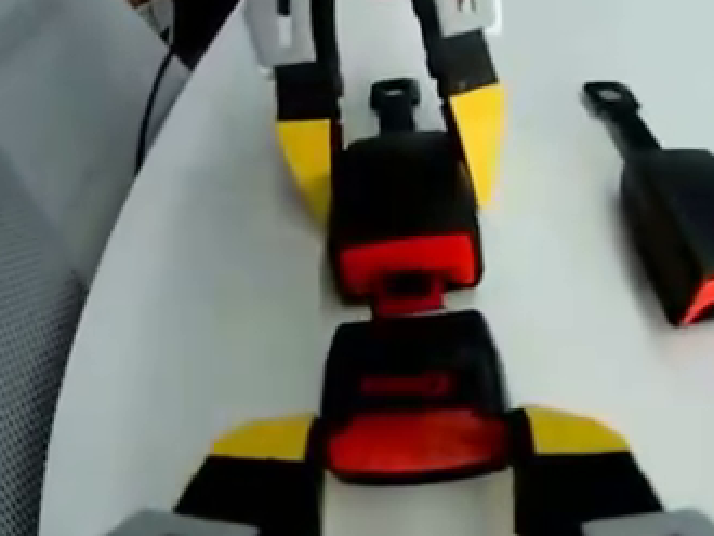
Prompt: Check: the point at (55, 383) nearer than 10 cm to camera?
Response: No

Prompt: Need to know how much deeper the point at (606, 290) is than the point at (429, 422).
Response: 3.8 cm

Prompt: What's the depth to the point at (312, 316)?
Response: 16.4 cm

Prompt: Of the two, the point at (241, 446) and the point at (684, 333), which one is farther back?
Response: The point at (684, 333)

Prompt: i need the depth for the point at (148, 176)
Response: 24.7 cm

